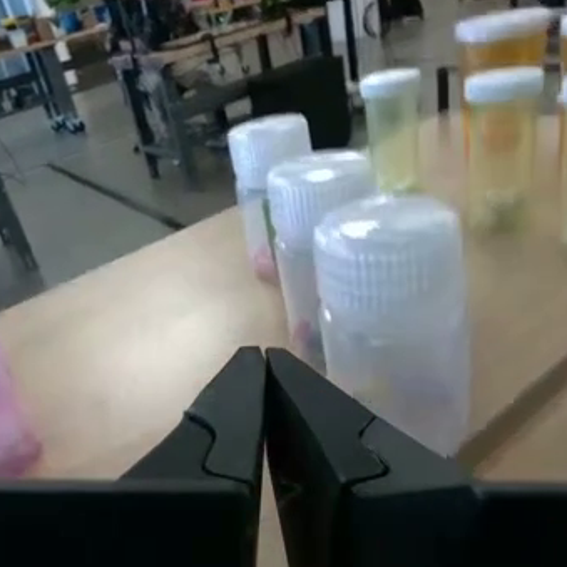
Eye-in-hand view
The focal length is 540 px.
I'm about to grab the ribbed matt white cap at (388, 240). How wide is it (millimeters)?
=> Close to 32 mm.
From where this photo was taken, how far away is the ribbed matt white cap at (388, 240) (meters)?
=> Somewhere near 0.119 m.
